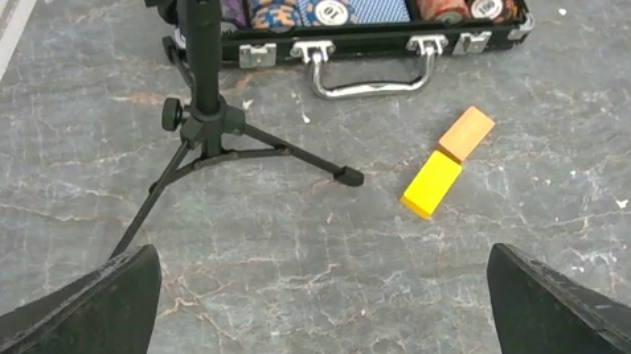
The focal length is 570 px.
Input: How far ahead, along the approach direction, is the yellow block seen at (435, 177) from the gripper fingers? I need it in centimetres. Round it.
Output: 20
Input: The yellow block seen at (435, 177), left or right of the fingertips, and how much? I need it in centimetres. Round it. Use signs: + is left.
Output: -8
